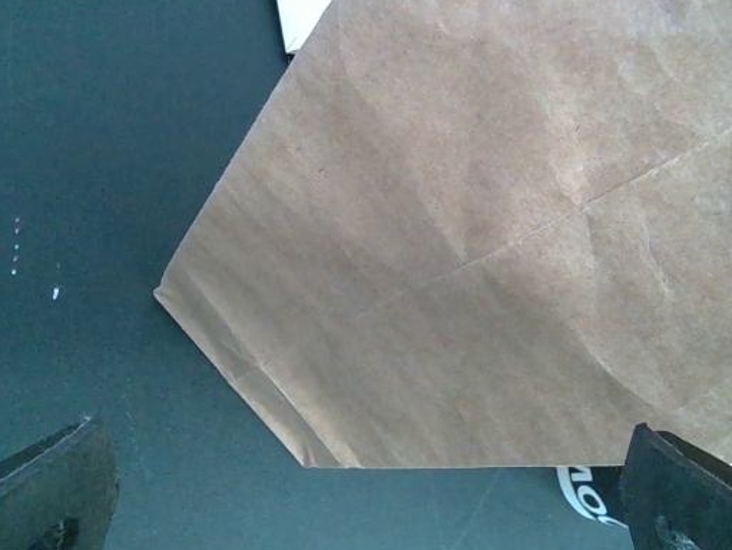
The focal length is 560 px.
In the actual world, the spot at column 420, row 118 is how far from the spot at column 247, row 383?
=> approximately 0.189 m
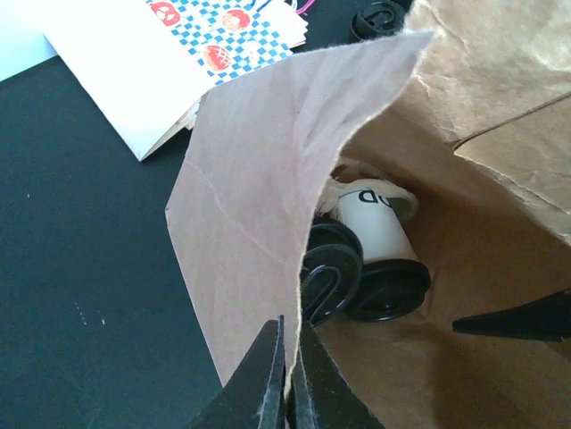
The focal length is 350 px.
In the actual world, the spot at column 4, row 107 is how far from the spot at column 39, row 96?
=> approximately 0.051 m
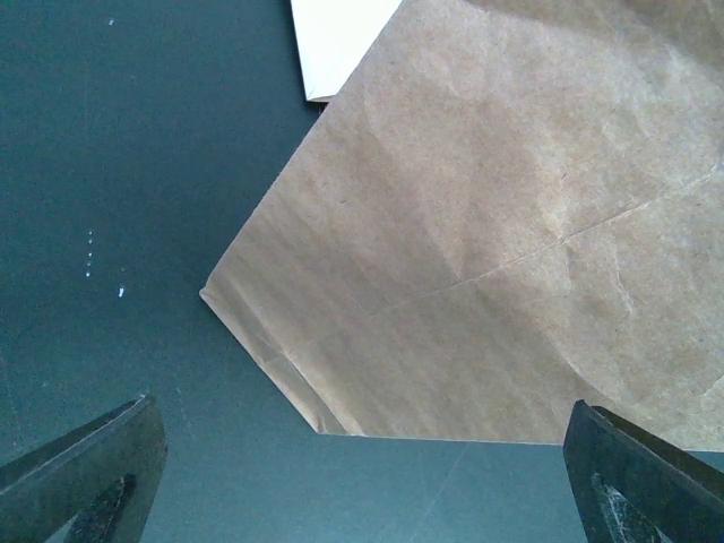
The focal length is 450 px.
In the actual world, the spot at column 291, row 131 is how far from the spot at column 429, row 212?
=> approximately 0.274 m
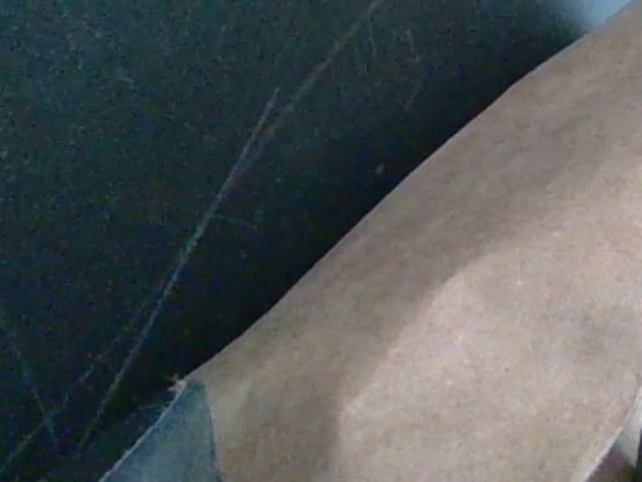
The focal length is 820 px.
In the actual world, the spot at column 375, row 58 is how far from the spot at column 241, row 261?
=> approximately 0.046 m
